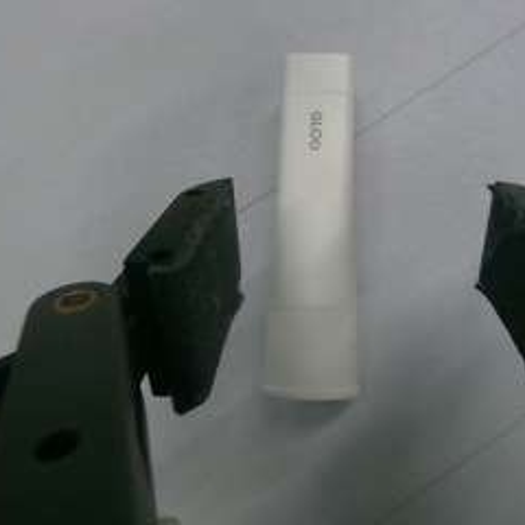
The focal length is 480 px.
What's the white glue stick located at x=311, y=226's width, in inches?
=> 0.8 in
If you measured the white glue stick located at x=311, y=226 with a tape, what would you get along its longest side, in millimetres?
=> 89 mm
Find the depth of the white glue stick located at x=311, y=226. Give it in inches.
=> 4.8 in
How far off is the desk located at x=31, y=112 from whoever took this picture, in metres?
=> 0.147 m
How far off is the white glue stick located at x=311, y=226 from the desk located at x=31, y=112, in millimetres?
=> 100 mm
